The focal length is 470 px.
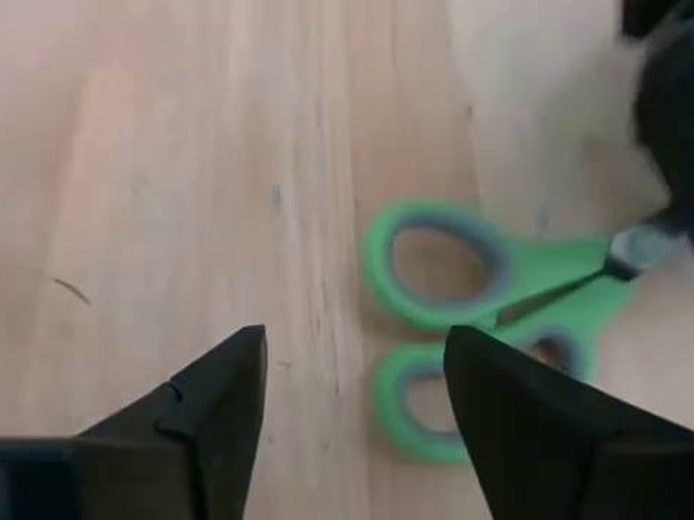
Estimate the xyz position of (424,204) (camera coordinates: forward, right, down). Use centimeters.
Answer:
(16.3, 2.6, -1.9)

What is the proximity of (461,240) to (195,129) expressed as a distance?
99mm

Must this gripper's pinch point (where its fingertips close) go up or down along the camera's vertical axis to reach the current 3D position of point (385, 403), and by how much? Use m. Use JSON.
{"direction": "down", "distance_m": 0.024}

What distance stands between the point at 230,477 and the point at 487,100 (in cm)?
17.2

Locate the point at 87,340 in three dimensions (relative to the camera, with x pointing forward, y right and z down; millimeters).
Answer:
(124, -72, 22)

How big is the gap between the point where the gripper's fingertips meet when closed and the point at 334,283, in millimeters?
40

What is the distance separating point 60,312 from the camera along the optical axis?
0.12m

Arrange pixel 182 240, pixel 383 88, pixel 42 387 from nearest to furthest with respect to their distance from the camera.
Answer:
pixel 42 387, pixel 182 240, pixel 383 88

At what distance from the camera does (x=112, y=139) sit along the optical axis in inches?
5.75

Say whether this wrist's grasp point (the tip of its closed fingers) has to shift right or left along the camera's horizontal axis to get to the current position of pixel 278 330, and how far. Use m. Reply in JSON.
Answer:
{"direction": "left", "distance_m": 0.022}

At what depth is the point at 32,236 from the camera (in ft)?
0.42

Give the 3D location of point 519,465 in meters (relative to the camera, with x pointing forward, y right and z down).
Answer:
(0.077, 0.027, 0.033)

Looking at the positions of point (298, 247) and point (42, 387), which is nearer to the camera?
point (42, 387)

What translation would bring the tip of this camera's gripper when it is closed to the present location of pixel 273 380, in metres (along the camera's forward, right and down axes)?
(0.023, -0.023, 0.017)

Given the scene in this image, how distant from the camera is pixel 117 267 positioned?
0.434 ft

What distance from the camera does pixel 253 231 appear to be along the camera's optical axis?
147 mm

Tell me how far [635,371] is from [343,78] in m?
0.15

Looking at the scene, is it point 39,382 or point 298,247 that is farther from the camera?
point 298,247

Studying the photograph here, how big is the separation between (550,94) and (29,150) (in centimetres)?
19.9

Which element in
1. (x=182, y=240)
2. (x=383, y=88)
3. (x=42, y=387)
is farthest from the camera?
(x=383, y=88)

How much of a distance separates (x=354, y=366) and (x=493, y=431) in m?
0.06

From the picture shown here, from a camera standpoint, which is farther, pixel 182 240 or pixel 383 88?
pixel 383 88

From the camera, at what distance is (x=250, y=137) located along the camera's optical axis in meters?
0.16

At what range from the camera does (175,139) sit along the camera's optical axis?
0.498 feet

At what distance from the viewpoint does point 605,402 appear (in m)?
0.07

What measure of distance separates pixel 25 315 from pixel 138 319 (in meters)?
0.03

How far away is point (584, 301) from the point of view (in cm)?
15.3
